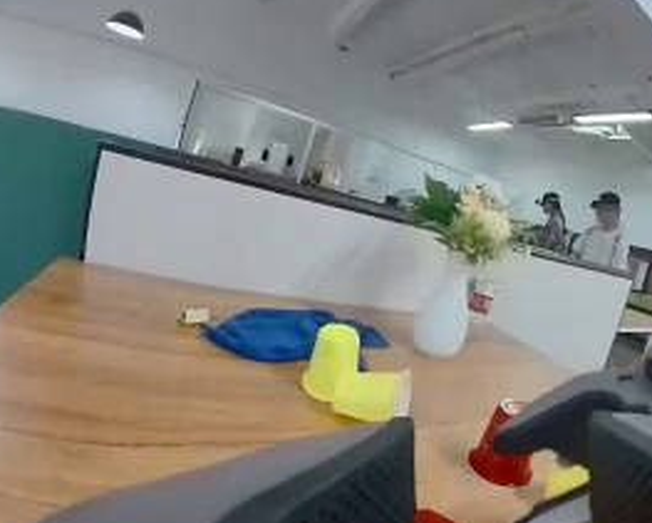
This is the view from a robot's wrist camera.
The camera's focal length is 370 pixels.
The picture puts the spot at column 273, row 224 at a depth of 0.803 metres.
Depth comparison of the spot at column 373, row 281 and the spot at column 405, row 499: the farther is the spot at column 373, row 281.
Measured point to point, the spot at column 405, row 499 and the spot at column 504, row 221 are 0.574 metres apart.
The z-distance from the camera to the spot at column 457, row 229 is 0.591 metres.
